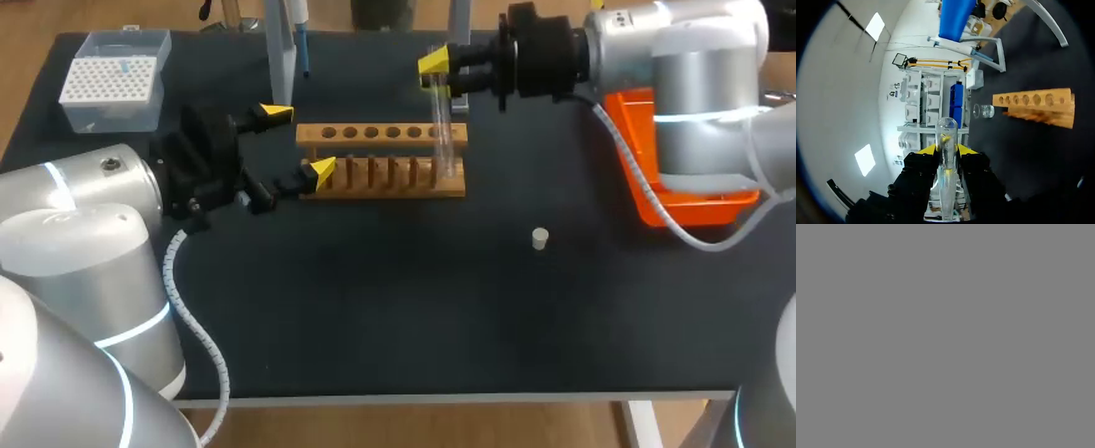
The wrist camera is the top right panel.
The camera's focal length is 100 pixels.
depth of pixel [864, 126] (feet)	5
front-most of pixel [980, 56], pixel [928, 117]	pixel [980, 56]
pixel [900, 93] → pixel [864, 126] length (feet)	4
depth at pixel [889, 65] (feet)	7
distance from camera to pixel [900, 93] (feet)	7
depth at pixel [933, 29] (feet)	7
